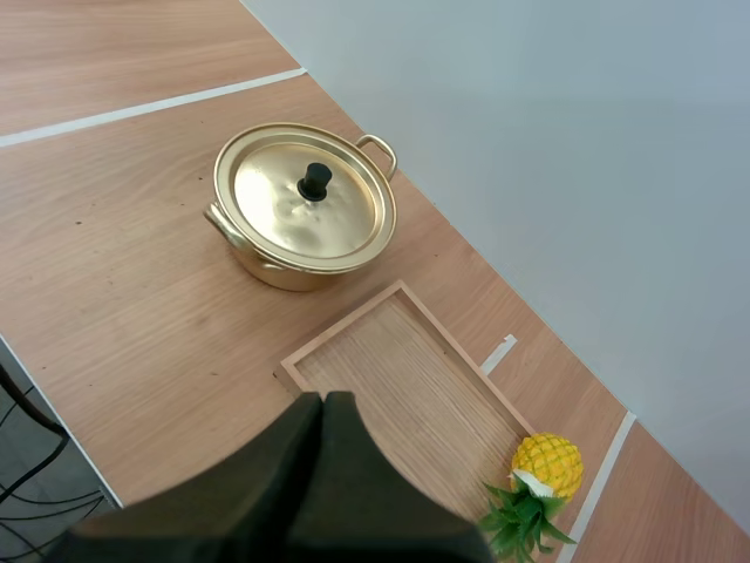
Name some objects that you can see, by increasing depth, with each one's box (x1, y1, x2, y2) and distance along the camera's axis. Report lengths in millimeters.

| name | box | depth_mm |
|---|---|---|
| yellow toy pineapple | [479, 433, 584, 563] | 374 |
| gold pot | [204, 123, 397, 291] | 399 |
| wooden tray | [275, 282, 533, 520] | 423 |

